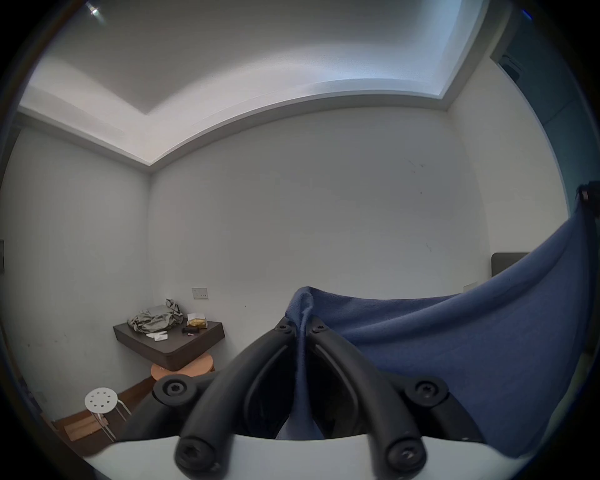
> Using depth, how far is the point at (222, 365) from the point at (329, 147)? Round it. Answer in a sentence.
In the real scene, the point at (222, 365) and the point at (329, 147) are separated by 7 feet, point to point.
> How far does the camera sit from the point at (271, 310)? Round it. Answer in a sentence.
From the lens, the point at (271, 310) is about 4 feet away.
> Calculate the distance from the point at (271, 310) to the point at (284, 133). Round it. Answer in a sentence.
In the real scene, the point at (271, 310) and the point at (284, 133) are separated by 4 feet, point to point.
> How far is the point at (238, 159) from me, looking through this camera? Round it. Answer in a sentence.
The point at (238, 159) sits 4 feet from the camera.
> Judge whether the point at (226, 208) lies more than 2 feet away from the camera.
yes
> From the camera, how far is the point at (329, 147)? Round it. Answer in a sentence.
From the viewpoint of this photo, the point at (329, 147) is 4 feet away.
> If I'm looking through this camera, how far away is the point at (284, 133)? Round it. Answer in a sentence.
From the look of it, the point at (284, 133) is 4 feet from the camera.
